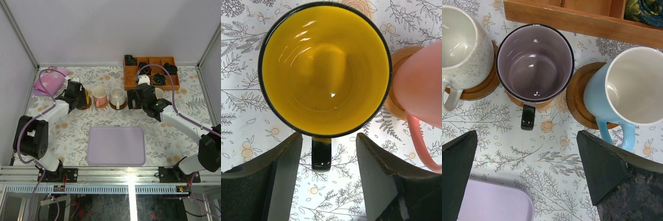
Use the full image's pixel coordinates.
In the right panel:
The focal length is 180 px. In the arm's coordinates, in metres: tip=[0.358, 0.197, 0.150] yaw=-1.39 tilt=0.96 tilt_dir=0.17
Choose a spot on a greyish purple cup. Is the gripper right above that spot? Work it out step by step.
Greyish purple cup: pixel (534, 62)
Spot straight below the gripper: (527, 132)
Error right in the image ≈ 0.012 m
Error up in the image ≈ 0.107 m
Image right, in the arm's axes = (cos(yaw), sin(yaw)) = (cos(-1.39), sin(-1.39)) = (0.180, -0.984)
Image up, in the arm's axes = (-sin(yaw), cos(yaw)) = (0.984, 0.180)
Move = error right × image right + error up × image up = 0.012 × (0.180, -0.984) + 0.107 × (0.984, 0.180) = (0.107, 0.007) m
Target = tip + move = (0.358, 0.197) + (0.107, 0.007) = (0.465, 0.204) m
Length of the move = √(0.107² + 0.007²) = 0.107 m
Lined up (within 0.02 m)? 0.107 ≥ 0.02, so no
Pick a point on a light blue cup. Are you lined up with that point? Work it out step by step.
Light blue cup: pixel (636, 87)
Spot straight below the gripper: (527, 132)
Error right in the image ≈ 0.149 m
Error up in the image ≈ 0.059 m
Image right, in the arm's axes = (cos(yaw), sin(yaw)) = (cos(-1.39), sin(-1.39)) = (0.180, -0.984)
Image up, in the arm's axes = (-sin(yaw), cos(yaw)) = (0.984, 0.180)
Move = error right × image right + error up × image up = 0.149 × (0.180, -0.984) + 0.059 × (0.984, 0.180) = (0.085, -0.136) m
Target = tip + move = (0.358, 0.197) + (0.085, -0.136) = (0.443, 0.061) m
Length of the move = √(0.085² + (-0.136)²) = 0.160 m
Lined up (within 0.02 m)? 0.160 ≥ 0.02, so no
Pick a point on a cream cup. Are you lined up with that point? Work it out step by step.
Cream cup: pixel (448, 39)
Spot straight below the gripper: (527, 132)
Error right in the image ≈ -0.110 m
Error up in the image ≈ 0.130 m
Image right, in the arm's axes = (cos(yaw), sin(yaw)) = (cos(-1.39), sin(-1.39)) = (0.180, -0.984)
Image up, in the arm's axes = (-sin(yaw), cos(yaw)) = (0.984, 0.180)
Move = error right × image right + error up × image up = -0.110 × (0.180, -0.984) + 0.130 × (0.984, 0.180) = (0.108, 0.132) m
Target = tip + move = (0.358, 0.197) + (0.108, 0.132) = (0.466, 0.329) m
Length of the move = √(0.108² + 0.132²) = 0.171 m
Lined up (within 0.02 m)? 0.171 ≥ 0.02, so no
